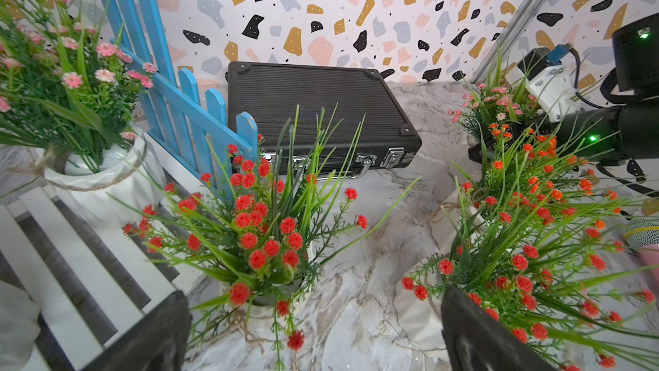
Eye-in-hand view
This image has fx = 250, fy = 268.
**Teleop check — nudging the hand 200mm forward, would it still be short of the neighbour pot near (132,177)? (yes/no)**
no

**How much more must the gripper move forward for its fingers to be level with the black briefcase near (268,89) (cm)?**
Looks like 34cm.

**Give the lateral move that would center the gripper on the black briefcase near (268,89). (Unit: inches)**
Roughly 3in left for the black briefcase near (268,89).

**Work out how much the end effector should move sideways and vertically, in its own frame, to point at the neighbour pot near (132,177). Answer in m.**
Move the gripper 0.18m left and 0.04m down.

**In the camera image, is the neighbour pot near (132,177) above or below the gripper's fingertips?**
In the camera image, the neighbour pot near (132,177) is above the gripper's fingertips.

